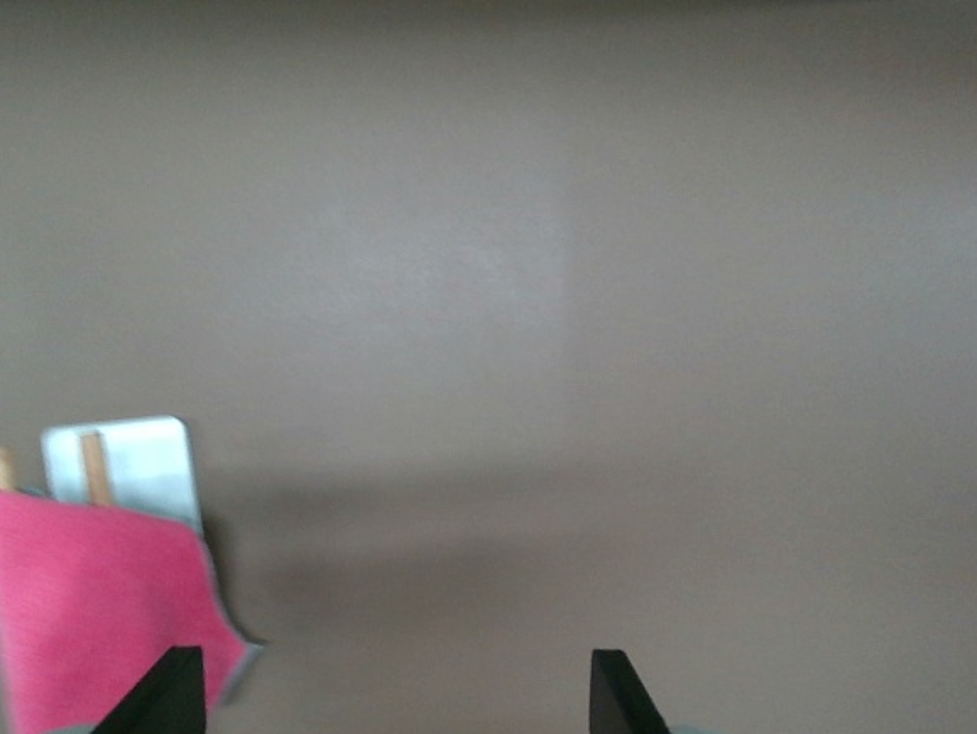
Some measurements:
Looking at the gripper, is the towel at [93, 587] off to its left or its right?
left
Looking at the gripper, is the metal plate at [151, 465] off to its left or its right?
left
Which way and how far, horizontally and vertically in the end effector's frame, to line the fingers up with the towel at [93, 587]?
left 8 in / down 3 in
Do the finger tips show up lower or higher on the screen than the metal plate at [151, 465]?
lower
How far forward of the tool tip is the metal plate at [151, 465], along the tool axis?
approximately 13 in
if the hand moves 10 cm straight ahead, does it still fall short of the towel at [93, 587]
yes
